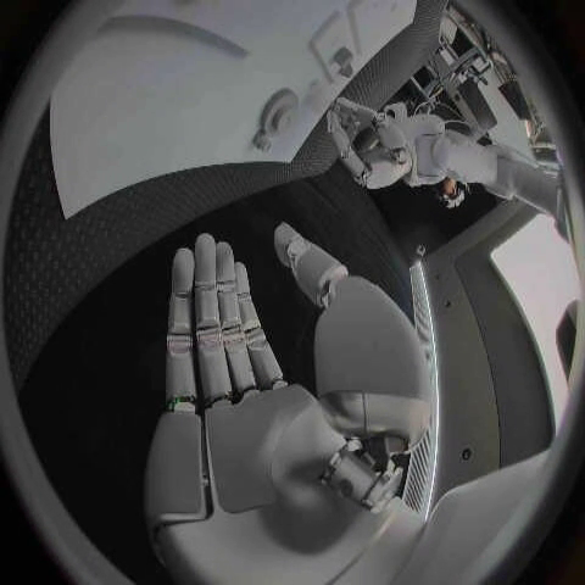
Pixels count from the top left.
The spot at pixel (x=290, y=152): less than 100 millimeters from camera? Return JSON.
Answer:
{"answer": false}
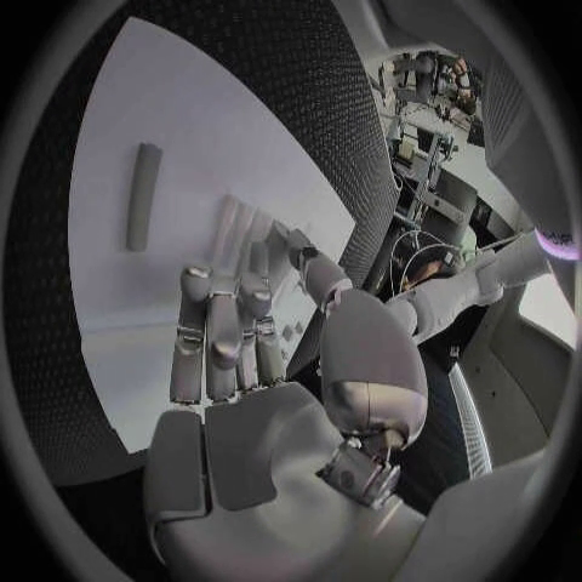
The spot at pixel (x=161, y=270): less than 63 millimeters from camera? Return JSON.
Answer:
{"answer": false}
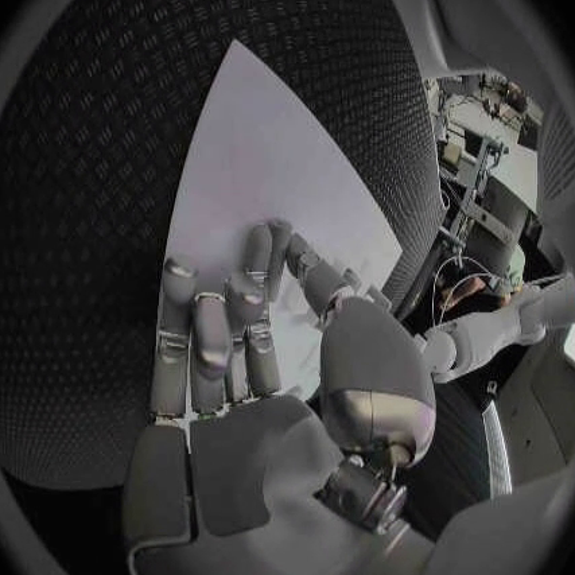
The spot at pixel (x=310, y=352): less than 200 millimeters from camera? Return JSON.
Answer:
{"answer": false}
